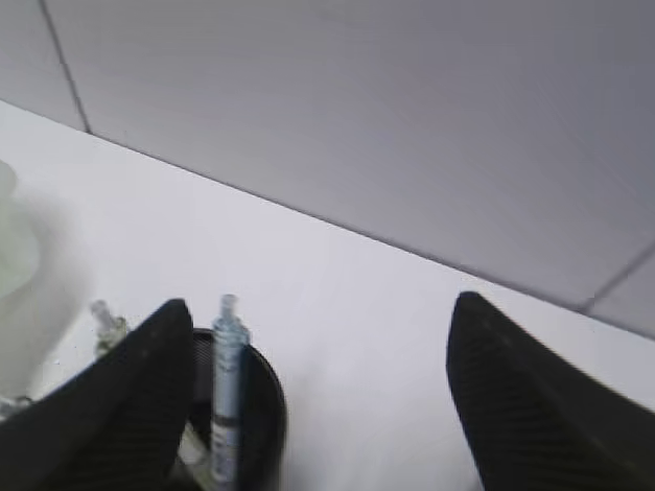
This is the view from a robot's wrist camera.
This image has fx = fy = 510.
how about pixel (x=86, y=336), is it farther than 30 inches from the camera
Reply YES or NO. NO.
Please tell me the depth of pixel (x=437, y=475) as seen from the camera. 10.8 inches.
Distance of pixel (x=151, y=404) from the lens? 3.7 inches.
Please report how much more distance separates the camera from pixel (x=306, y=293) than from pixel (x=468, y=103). 3.1 inches.
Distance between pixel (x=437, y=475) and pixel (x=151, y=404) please 8.7 inches.
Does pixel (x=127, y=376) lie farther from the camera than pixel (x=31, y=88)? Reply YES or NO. NO.
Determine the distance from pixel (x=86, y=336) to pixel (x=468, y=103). 9.7 inches.
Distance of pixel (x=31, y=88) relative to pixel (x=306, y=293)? 10.1 inches.
